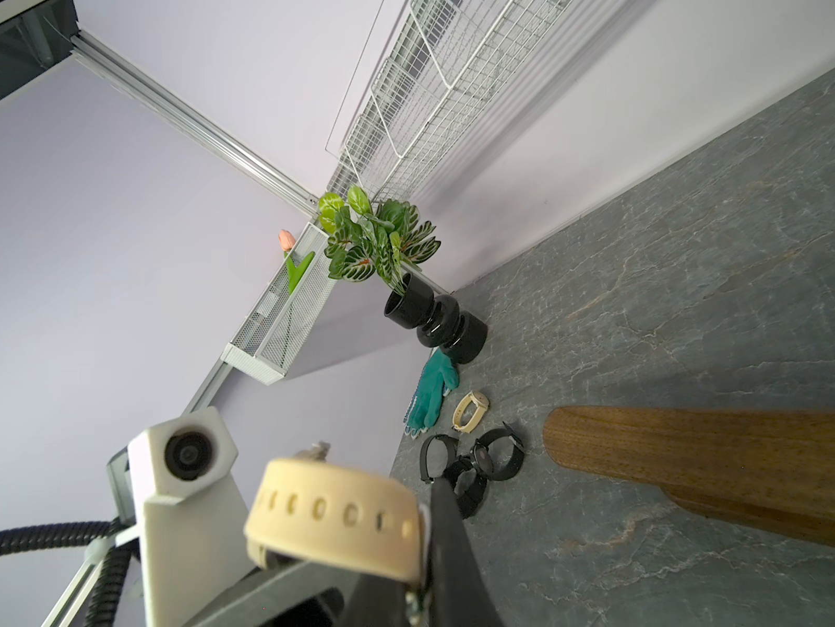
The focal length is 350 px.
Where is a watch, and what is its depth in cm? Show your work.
Location: (482, 464)
Edge pixels: (483, 434), (513, 477)
Apparent span = sqrt((513 - 483)^2 + (477 - 434)^2) = 52 px
Actual span: about 6.5 cm
Distance from the camera = focal length * actual span / apparent span = 350 * 6.5 / 52 = 43.8 cm
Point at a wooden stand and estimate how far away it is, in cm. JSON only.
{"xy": [810, 475], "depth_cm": 17.2}
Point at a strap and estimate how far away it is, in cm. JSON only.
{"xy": [476, 397], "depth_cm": 54.8}
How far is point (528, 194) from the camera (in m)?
0.626
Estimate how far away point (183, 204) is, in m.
0.747
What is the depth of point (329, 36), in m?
0.551
